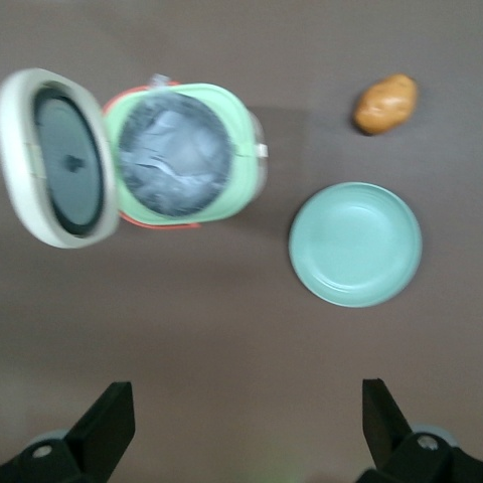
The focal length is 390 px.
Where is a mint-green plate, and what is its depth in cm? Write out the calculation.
Location: (354, 245)
Endpoints: (288, 245), (422, 245)
Size in the image = 422 - 288 = 134 px
Real size: about 20.6 cm
Distance = focal length * real size / size in the image = 390 * 20.6 / 134 = 60.0 cm
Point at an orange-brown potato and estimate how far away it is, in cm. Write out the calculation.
Location: (384, 104)
Endpoints: (352, 121), (417, 89)
Size in the image = sqrt((417 - 352)^2 + (121 - 89)^2) = 72 px
Real size: about 9.7 cm
Distance = focal length * real size / size in the image = 390 * 9.7 / 72 = 52.5 cm
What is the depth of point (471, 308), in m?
0.622
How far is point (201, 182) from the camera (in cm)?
44.9
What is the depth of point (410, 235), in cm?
59.7
